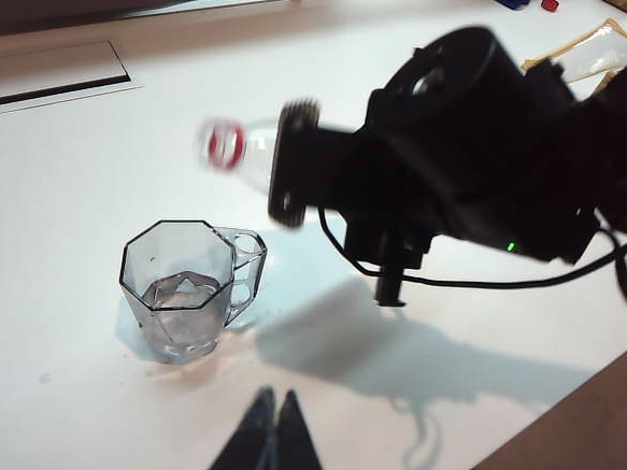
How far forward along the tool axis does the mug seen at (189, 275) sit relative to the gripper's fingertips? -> 28.3 cm.
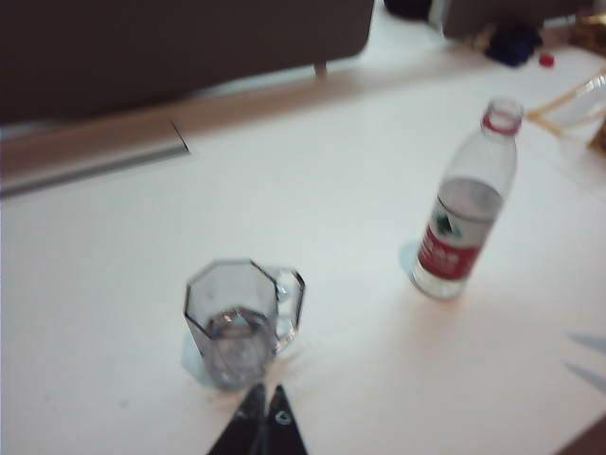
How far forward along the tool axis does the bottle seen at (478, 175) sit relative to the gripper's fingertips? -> 30.6 cm.
